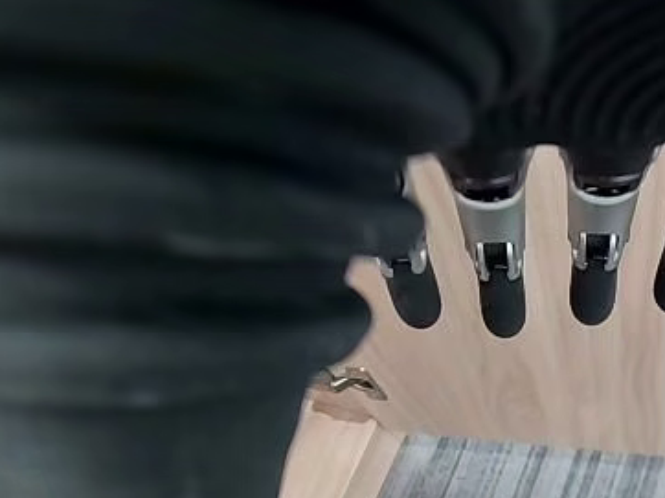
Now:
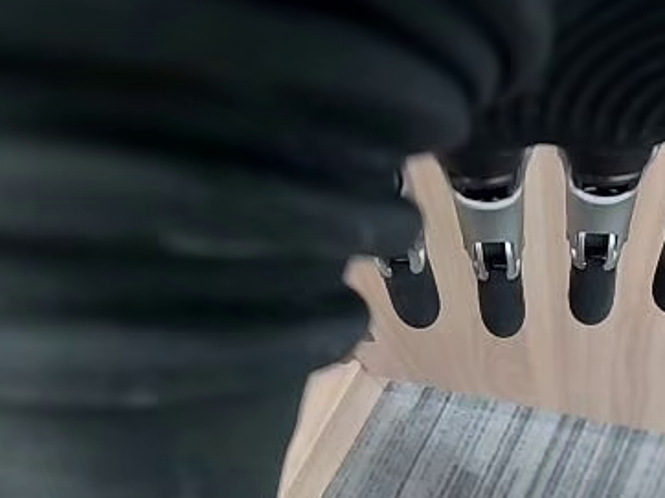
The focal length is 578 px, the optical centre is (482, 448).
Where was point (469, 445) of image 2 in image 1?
[488, 489]
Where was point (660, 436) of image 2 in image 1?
out of view
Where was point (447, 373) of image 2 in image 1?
[458, 421]
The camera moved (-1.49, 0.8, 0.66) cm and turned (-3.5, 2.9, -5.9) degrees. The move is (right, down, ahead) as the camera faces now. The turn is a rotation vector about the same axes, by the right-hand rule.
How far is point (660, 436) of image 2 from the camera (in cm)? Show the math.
In image 1: out of view, so can't triangulate
Depth ≈ 64.4 cm
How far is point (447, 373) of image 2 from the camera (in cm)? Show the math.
In image 1: (458, 421)
Lens distortion: small
With the camera's turn undone = (458, 421) rotated by (3.5, -2.9, 5.9) degrees = (433, 382)
Disparity in x = 433 - 447 = -14 px
Pixels from centre = 433 - 482 = -49 px
Depth = (focal length · move right - pixels from centre · move ahead) / disparity = (578 · (-1.49) - (-49) · 0.66) / (-14) = (-861.22 - (-32.34)) / (-14) = -828.88 / (-14) = 59.2 cm
